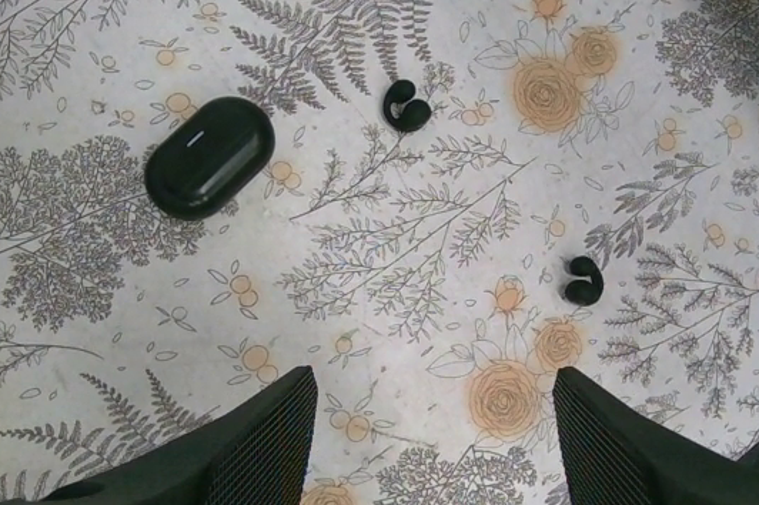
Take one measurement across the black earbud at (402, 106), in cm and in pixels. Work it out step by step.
True size ≈ 2.6 cm
Endpoints: (389, 88), (418, 127)
Size in the image = √((418 - 389)² + (127 - 88)²) = 49 px
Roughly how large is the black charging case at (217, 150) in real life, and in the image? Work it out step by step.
True size ≈ 6.6 cm
Endpoints: (158, 207), (260, 109)
Size in the image = √((260 - 158)² + (207 - 109)²) = 141 px
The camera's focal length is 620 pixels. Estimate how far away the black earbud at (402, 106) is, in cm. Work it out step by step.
Distance from the camera = focal length × true size / size in the image = 620 × 2.6 / 49 = 32.9 cm
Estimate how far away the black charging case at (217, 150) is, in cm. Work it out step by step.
Distance from the camera = focal length × true size / size in the image = 620 × 6.6 / 141 = 29.0 cm
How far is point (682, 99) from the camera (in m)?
0.366
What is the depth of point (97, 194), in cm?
29.1
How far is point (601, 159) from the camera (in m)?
0.350
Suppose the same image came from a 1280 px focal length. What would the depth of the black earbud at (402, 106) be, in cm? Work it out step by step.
Distance from the camera = focal length × true size / size in the image = 1280 × 2.6 / 49 = 67.9 cm
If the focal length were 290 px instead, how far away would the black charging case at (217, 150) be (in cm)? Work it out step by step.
Distance from the camera = focal length × true size / size in the image = 290 × 6.6 / 141 = 13.6 cm
